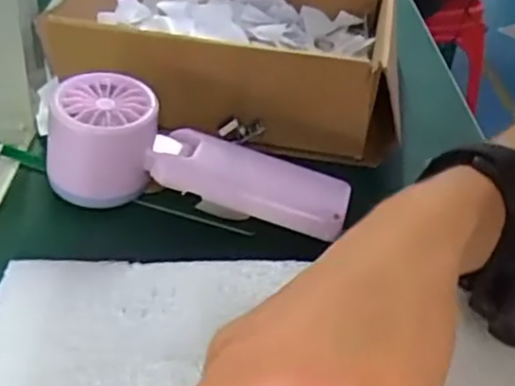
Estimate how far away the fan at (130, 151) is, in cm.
36.5
